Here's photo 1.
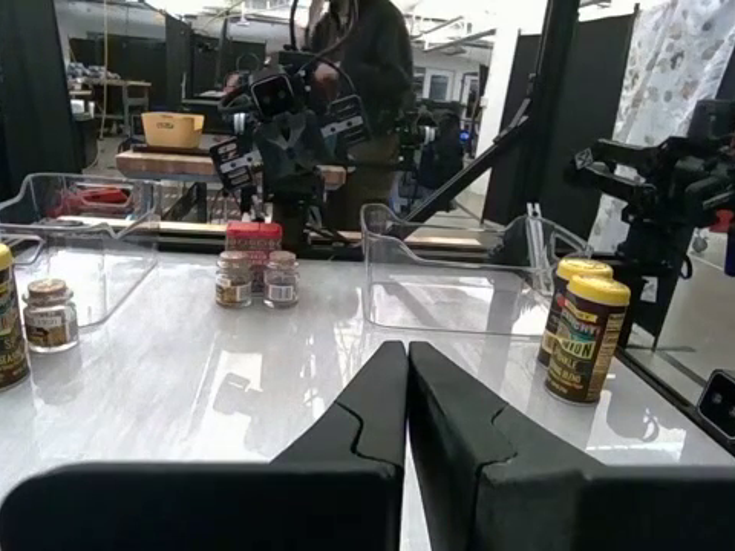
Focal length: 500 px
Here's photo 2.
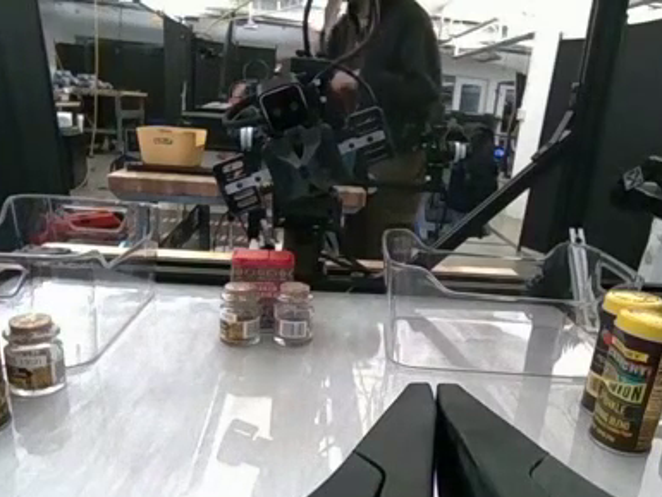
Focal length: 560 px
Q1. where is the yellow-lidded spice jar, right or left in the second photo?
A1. Right

